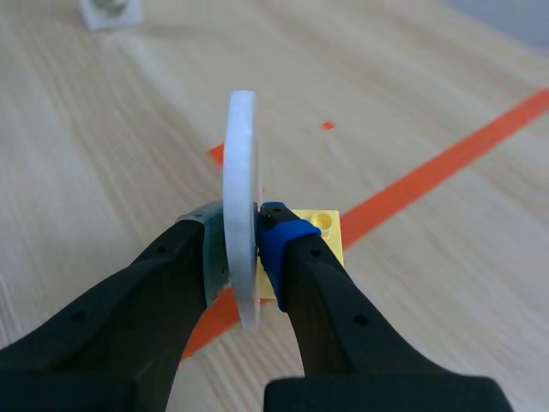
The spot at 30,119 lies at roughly 26 centimetres from the camera.
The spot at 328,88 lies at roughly 31 centimetres from the camera.
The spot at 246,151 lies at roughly 9 centimetres from the camera.
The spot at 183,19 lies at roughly 37 centimetres from the camera.
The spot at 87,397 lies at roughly 5 centimetres from the camera.
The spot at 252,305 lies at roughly 11 centimetres from the camera.
